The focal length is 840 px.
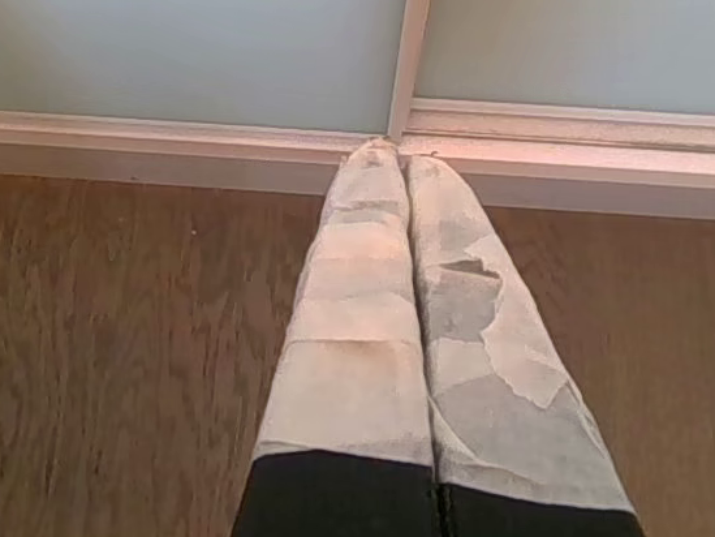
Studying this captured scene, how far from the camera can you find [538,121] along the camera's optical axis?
70.3 cm

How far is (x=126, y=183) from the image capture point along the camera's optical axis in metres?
0.805

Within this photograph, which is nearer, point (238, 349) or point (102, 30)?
point (102, 30)

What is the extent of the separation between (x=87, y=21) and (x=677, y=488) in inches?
24.38

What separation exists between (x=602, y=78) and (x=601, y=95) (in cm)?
2.5

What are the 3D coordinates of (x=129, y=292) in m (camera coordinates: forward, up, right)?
(0.765, -0.021, -0.209)

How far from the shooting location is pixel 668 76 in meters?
0.637

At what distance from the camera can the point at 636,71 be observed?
0.631 meters

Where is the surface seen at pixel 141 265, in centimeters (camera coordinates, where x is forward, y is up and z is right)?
(77.5, 0.4, -20.1)

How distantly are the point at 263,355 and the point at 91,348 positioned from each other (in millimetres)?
154

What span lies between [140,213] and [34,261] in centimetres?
10.7

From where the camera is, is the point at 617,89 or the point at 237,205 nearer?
the point at 617,89

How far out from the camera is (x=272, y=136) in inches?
29.61

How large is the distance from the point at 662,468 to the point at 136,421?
17.99 inches

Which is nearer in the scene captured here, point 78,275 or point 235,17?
point 235,17

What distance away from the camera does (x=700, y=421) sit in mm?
762

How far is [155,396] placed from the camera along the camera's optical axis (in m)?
0.732

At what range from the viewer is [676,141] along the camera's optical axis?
726 millimetres

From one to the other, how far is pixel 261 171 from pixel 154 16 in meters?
0.215

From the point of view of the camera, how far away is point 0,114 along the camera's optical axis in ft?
2.407

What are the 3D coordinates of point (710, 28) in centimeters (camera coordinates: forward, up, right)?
(58.2, 16.8, 24.6)
